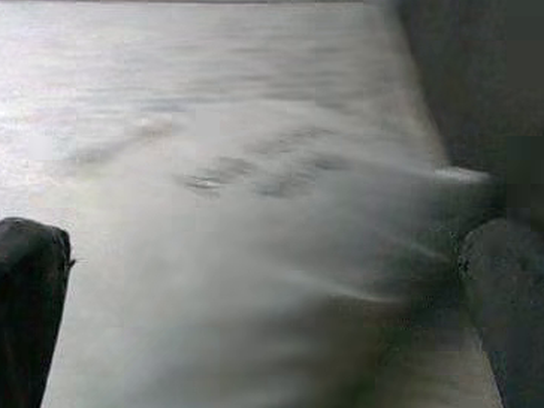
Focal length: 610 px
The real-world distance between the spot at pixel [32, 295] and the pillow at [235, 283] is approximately 0.311 metres.
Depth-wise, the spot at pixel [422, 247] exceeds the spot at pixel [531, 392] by 0.431 metres.
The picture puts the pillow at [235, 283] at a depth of 0.392 metres.
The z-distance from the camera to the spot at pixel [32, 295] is 0.084 metres.
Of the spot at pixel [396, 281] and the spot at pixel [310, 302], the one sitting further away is the spot at pixel [396, 281].
